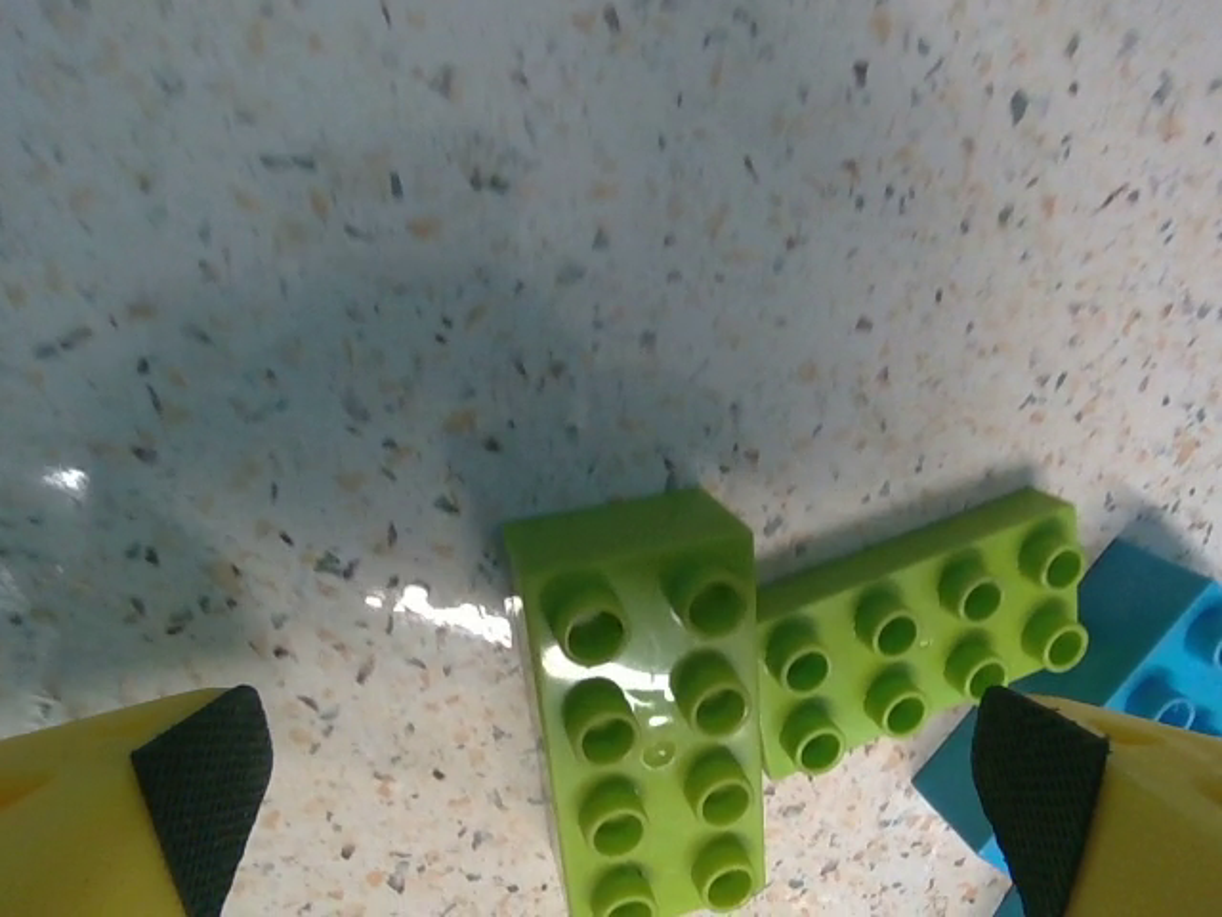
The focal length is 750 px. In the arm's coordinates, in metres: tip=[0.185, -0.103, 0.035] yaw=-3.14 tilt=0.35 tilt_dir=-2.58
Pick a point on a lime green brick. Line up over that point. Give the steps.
Lime green brick: at (638, 591)
Spot straight below the gripper: (610, 707)
Offset right in the picture ≈ 0.005 m
Offset up in the picture ≈ 0.015 m
Picture right, in the arm's axes = (cos(yaw), sin(yaw)) = (cos(-3.14), sin(-3.14)) = (-1.000, -0.002)
Picture up, in the arm's axes = (-sin(yaw), cos(yaw)) = (0.002, -1.000)
Move = offset right × picture right + offset up × picture up = 0.005 × (-1.000, -0.002) + 0.015 × (0.002, -1.000) = (-0.005, -0.015) m
Target = tip + move = (0.185, -0.103) + (-0.005, -0.015) = (0.180, -0.118) m
Distance to move = √((-0.005)² + (-0.015)²) = 0.016 m
Lined up to begin with (within 0.02 m)? 0.016 < 0.02, so yes
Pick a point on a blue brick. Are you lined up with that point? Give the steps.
Blue brick: at (1152, 612)
Spot straight below the gripper: (610, 707)
Offset right in the picture ≈ 0.103 m
Offset up in the picture ≈ -0.005 m (measured parallel to the ground, though from here the point appears above the landing spot)
Picture right, in the arm's axes = (cos(yaw), sin(yaw)) = (cos(-3.14), sin(-3.14)) = (-1.000, -0.002)
Picture up, in the arm's axes = (-sin(yaw), cos(yaw)) = (0.002, -1.000)
Move = offset right × picture right + offset up × picture up = 0.103 × (-1.000, -0.002) + (-0.005) × (0.002, -1.000) = (-0.103, 0.005) m
Target = tip + move = (0.185, -0.103) + (-0.103, 0.005) = (0.082, -0.098) m
Distance to move = √((-0.103)² + 0.005²) = 0.103 m
Lined up (within 0.02 m)? 0.103 ≥ 0.02, so no
